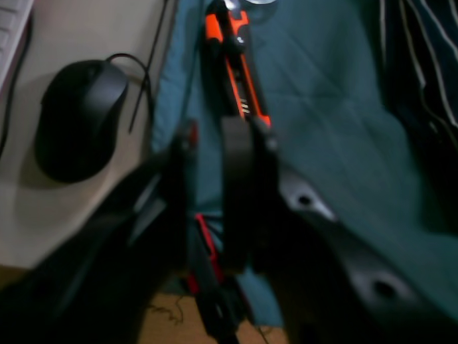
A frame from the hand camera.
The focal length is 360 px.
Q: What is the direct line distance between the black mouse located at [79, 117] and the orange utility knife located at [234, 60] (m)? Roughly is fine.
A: 0.14
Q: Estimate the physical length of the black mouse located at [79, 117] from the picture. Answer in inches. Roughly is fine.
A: 4
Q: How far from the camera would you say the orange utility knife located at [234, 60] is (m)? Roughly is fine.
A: 0.31
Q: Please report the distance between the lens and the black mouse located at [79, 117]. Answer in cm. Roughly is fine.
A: 28
